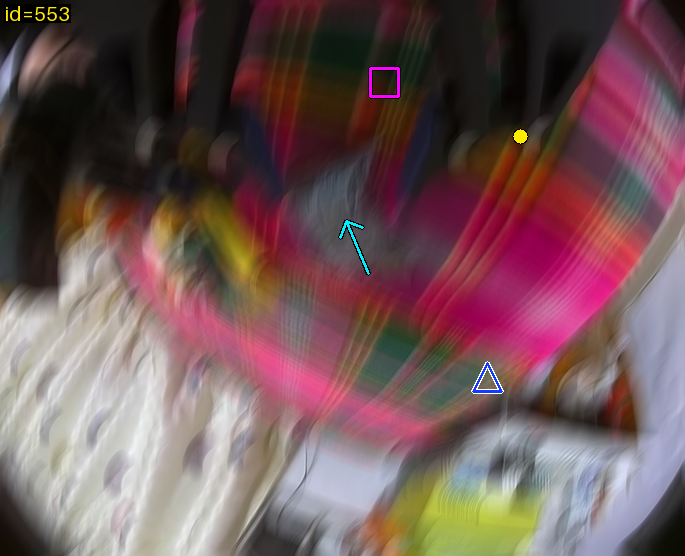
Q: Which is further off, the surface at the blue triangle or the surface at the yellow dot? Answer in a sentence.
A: From the camera's viewpoint, the farther of the surface at the blue triangle and the surface at the yellow dot is the surface at the blue triangle.
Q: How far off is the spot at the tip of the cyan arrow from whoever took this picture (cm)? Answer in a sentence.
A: In camera coordinates, the spot at the tip of the cyan arrow has a depth of 15.0 cm.
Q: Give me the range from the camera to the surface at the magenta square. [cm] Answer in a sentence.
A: Measured from the camera, the surface at the magenta square is 10.7 cm away.
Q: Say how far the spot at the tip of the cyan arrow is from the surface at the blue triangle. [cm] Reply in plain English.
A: Straight-line distance, the spot at the tip of the cyan arrow to the surface at the blue triangle: 18.2 cm.
